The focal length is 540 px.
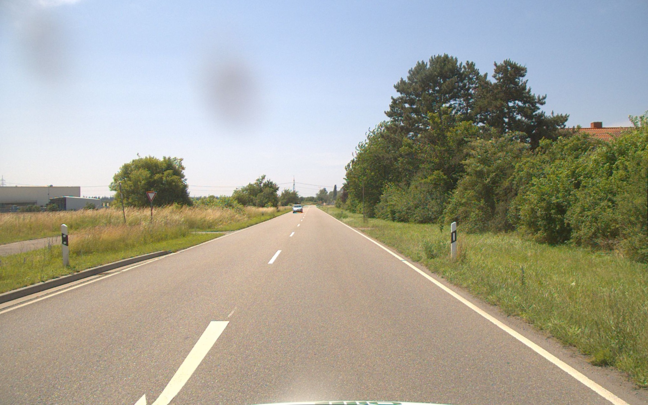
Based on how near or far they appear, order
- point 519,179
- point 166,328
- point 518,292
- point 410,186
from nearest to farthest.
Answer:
point 166,328
point 518,292
point 519,179
point 410,186

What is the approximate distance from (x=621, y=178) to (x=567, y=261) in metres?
3.86

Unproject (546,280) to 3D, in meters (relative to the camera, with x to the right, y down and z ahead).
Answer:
(4.25, 1.51, 10.65)

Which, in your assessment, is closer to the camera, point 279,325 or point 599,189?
point 279,325

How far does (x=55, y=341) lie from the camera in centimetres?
626

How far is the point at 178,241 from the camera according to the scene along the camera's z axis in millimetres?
23885

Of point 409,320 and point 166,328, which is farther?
point 409,320

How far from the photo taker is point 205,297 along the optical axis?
29.3 ft

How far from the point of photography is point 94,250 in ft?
56.4

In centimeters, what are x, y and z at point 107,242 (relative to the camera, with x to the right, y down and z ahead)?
(-738, 137, 1812)

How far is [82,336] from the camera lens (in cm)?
646

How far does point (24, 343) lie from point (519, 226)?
62.0ft

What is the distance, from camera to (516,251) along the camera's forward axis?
1669 centimetres

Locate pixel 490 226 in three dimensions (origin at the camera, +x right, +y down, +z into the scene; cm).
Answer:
(743, 122, 2512)

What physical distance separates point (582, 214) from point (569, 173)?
7.46ft

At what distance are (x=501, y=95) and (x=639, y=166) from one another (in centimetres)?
2068

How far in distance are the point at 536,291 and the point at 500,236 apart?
13.6m

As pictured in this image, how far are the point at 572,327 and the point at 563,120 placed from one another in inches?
1223

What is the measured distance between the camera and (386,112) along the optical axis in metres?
54.8

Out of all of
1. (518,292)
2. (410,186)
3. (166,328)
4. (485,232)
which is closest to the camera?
(166,328)

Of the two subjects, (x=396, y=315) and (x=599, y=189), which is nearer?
(x=396, y=315)

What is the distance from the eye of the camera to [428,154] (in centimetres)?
3906

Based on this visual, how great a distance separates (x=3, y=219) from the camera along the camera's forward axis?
31039 mm
